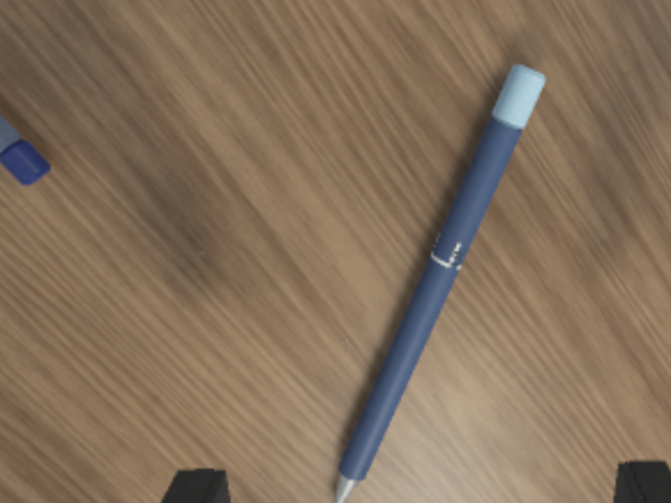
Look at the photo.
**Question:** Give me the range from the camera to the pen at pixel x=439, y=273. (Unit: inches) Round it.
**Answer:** ~7 inches

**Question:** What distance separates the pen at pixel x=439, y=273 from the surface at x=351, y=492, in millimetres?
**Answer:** ~76 millimetres

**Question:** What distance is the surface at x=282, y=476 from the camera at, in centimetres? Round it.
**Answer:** ~21 centimetres

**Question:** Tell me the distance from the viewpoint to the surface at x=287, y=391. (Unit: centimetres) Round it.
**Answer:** ~20 centimetres

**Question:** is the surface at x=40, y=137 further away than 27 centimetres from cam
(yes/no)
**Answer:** No

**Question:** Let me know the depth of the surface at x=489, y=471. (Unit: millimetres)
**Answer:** ~205 millimetres

